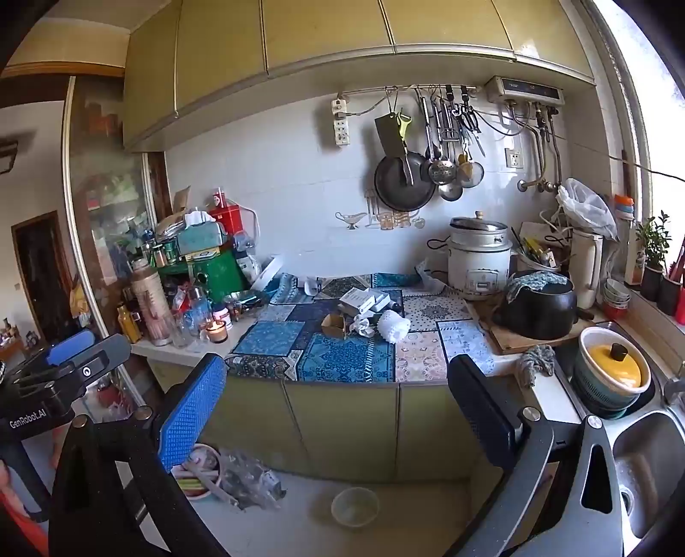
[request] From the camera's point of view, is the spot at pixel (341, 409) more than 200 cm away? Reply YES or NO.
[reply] NO.
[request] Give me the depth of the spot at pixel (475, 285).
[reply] 79.3 cm.
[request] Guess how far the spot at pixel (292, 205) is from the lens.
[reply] 108.4 cm.
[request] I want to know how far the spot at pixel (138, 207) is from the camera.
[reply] 103.9 cm.
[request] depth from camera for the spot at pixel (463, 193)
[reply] 91.8 cm.
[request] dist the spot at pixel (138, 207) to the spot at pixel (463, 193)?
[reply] 152.6 cm.
